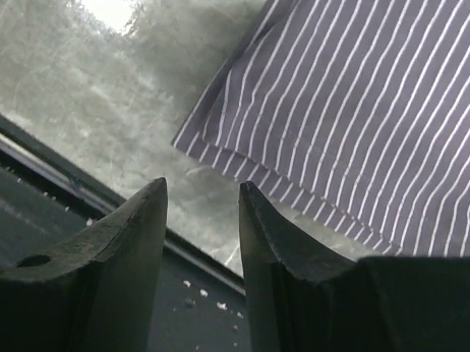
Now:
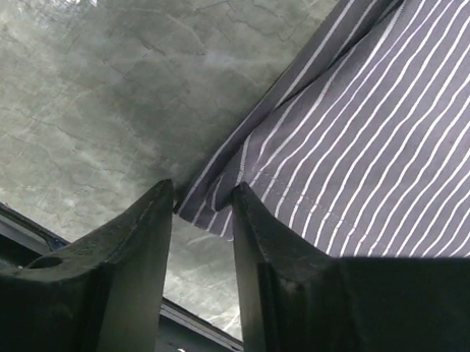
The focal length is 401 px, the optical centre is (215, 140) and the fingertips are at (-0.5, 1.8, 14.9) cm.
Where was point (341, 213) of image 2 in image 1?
[323, 146]
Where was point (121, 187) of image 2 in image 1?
[126, 119]
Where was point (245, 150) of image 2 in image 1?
[228, 82]
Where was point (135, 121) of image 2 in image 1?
[136, 57]
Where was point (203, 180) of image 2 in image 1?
[195, 114]
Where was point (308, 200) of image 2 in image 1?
[292, 134]
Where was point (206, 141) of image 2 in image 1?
[195, 75]
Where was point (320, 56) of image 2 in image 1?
out of view
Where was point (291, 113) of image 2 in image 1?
[263, 47]
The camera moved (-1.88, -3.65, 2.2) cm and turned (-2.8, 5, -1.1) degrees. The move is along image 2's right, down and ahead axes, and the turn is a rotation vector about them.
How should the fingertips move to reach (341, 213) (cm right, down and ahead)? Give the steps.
In image 1: (323, 146)
Lens distortion: small
Corrected for the turn = (323, 146) rotated by (2.8, -5, 1.1) degrees = (286, 128)
Disparity in y = 128 - 213 = -85 px
Pixels from centre = 128 - 140 = -12 px
Depth = (focal length · move down - pixels from centre · move ahead) / disparity = (401 · (-3.65) - (-12) · 2.2) / (-85) = (-1463.65 - (-26.4)) / (-85) = -1437.25 / (-85) = 16.9 cm
Right of the camera = (x - centre x) · depth / focal length = (341 - 215) · 16.9 / 401 = 5.3 cm
Down from the camera = (y - centre y) · depth / focal length = (213 - 140) · 16.9 / 401 = 3.1 cm
From the fingertips = (right, down, depth) - fingertips = (5.3, 3.1, 16.9) - (-0.5, 1.8, 14.9) = (5.8, 1.3, 2.0) cm
If I closed now, would that point be between the fingertips? no
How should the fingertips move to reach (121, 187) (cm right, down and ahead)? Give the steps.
In image 1: (126, 119)
Lens distortion: small
Corrected for the turn = (126, 119) rotated by (2.8, -5, 1.1) degrees = (89, 96)
Disparity in y = 96 - 187 = -91 px
Pixels from centre = 96 - 140 = -44 px
Depth = (focal length · move down - pixels from centre · move ahead) / disparity = (401 · (-3.65) - (-44) · 2.2) / (-91) = (-1463.65 - (-96.8)) / (-91) = -1366.85 / (-91) = 15.0 cm
Right of the camera = (x - centre x) · depth / focal length = (121 - 215) · 15.0 / 401 = -3.5 cm
Down from the camera = (y - centre y) · depth / focal length = (187 - 140) · 15.0 / 401 = 1.8 cm
From the fingertips = (right, down, depth) - fingertips = (-3.5, 1.8, 15.0) - (-0.5, 1.8, 14.9) = (-3.0, 0.0, 0.1) cm
If I closed now, would that point be between the fingertips? maybe
